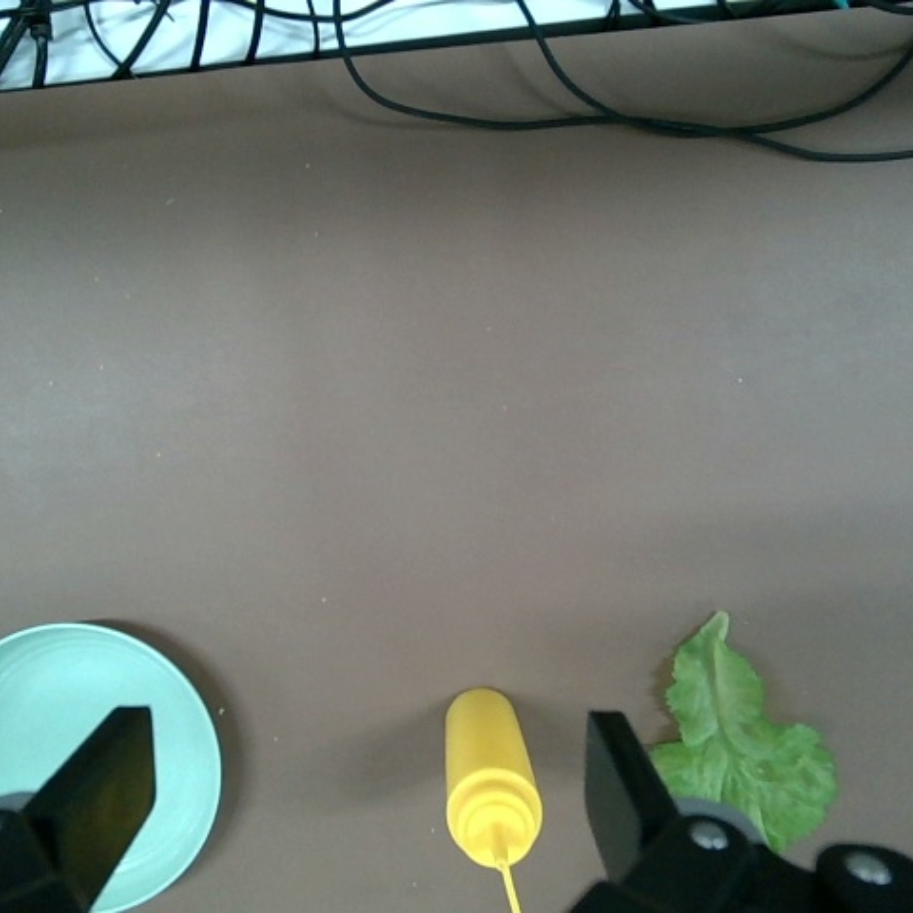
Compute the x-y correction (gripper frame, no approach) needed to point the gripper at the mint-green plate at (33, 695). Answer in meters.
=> 0.257 meters to the left / 0.141 meters down.
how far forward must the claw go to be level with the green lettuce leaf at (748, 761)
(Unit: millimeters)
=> Approximately 300 millimeters.
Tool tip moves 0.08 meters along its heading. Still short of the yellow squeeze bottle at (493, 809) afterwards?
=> Yes.
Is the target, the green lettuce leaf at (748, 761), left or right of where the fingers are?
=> Right.
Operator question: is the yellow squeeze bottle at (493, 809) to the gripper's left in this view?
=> No.
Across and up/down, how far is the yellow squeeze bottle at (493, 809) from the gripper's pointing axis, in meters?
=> 0.045 meters to the right / 0.130 meters down.
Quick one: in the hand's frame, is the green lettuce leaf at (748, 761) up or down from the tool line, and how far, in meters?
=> 0.177 meters down.
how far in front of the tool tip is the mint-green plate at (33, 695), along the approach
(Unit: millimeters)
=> Approximately 329 millimeters.
